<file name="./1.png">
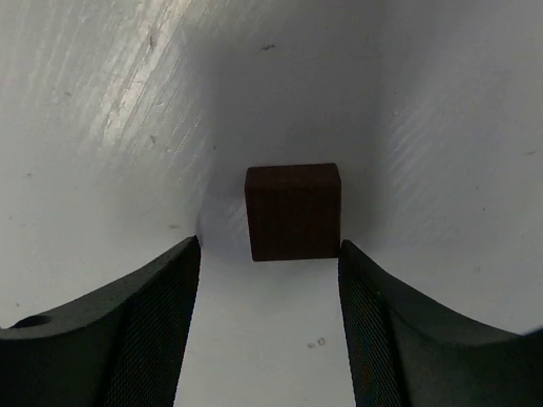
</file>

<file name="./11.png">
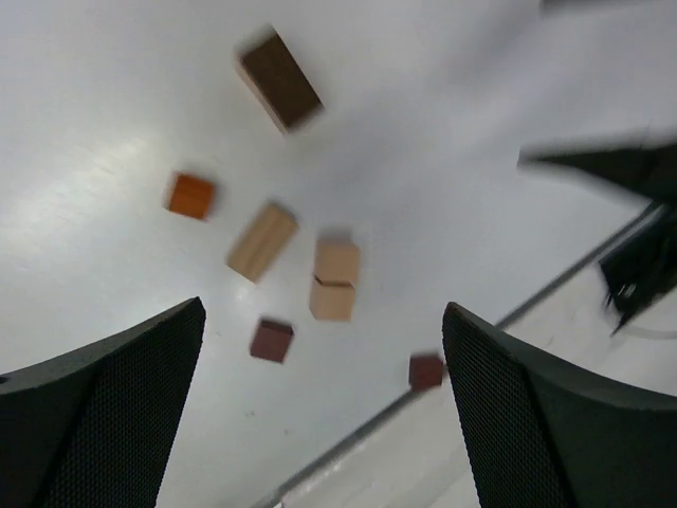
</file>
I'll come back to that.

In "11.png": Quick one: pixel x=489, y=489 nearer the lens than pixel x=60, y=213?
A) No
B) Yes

B

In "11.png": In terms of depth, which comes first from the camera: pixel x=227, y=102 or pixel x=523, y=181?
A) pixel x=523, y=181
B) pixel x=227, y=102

B

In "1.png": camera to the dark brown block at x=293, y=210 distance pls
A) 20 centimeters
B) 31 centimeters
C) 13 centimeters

C

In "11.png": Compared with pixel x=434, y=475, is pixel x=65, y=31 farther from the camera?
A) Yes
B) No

B

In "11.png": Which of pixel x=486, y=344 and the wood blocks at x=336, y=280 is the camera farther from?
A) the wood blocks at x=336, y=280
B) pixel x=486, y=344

A

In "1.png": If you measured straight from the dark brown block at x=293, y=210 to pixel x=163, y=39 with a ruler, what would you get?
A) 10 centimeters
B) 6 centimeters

B

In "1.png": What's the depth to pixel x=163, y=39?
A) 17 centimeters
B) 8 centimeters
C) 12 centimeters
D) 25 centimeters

C

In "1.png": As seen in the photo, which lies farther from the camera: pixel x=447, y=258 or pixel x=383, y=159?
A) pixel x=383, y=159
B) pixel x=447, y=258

B

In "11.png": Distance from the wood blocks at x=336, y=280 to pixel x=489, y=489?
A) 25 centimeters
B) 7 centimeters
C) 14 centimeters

A

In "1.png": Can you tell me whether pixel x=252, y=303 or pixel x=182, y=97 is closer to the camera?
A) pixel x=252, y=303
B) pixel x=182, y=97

B

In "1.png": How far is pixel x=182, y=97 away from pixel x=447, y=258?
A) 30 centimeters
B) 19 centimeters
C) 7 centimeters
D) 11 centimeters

D

